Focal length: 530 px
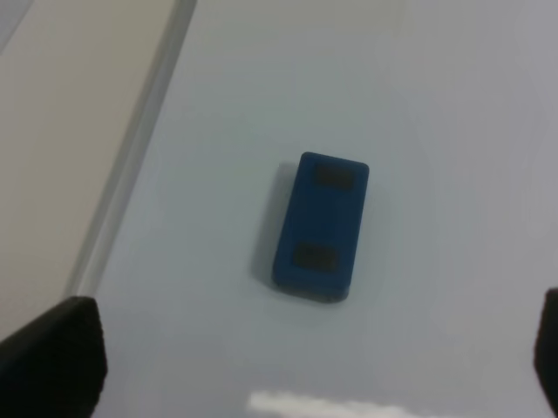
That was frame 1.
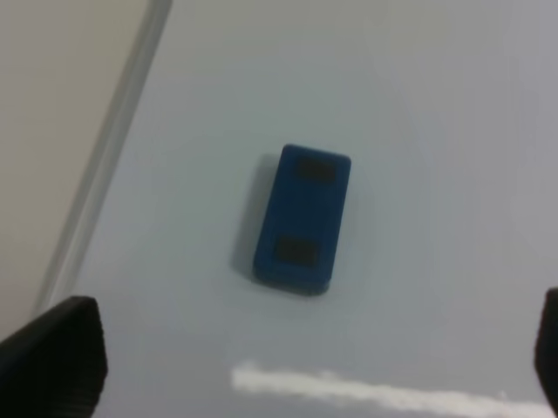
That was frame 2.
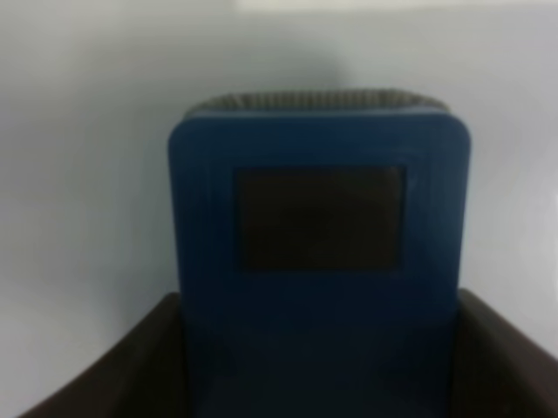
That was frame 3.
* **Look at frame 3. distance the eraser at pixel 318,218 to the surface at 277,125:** 18 mm
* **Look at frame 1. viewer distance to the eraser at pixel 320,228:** 387 mm
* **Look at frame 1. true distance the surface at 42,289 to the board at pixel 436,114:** 349 mm
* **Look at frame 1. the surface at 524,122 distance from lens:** 463 mm
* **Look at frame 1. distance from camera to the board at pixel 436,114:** 467 mm
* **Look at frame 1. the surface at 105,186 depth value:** 431 mm
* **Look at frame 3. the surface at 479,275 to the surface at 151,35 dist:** 105 mm
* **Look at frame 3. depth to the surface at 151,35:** 132 mm
